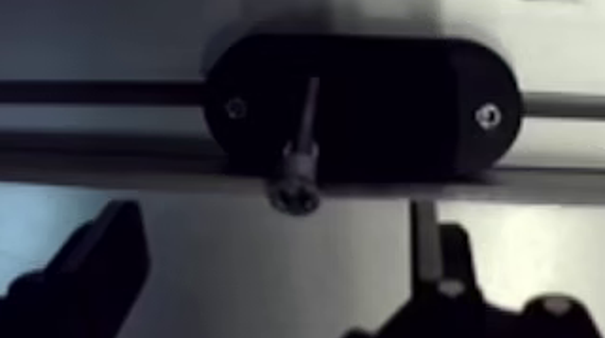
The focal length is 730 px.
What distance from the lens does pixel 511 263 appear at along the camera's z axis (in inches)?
9.80

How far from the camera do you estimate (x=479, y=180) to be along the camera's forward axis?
0.789 feet

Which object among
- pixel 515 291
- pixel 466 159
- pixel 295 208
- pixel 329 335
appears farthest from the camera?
pixel 329 335

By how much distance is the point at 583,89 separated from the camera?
0.224 meters

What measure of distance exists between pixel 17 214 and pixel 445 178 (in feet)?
0.539

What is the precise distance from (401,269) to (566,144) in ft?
0.243

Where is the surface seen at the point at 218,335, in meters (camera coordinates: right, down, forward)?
(-0.035, 0.067, 0.289)

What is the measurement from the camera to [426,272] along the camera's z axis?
136 mm

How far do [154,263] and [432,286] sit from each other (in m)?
0.166

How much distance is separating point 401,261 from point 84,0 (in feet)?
0.475

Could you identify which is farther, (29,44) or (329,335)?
(329,335)

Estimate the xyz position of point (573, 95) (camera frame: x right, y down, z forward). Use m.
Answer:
(0.090, -0.025, 0.228)

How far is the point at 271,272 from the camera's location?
0.882 feet

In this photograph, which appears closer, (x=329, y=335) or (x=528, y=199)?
(x=528, y=199)

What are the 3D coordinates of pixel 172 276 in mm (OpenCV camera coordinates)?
(-51, 41, 276)

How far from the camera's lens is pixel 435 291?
5.01 inches

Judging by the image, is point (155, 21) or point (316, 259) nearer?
point (155, 21)

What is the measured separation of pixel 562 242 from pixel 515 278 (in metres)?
0.023

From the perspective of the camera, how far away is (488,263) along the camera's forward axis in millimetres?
250

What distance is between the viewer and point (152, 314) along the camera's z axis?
289mm

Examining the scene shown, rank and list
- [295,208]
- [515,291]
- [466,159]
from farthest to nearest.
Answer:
[515,291]
[466,159]
[295,208]

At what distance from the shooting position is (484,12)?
21.8 centimetres

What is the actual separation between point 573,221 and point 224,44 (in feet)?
0.435
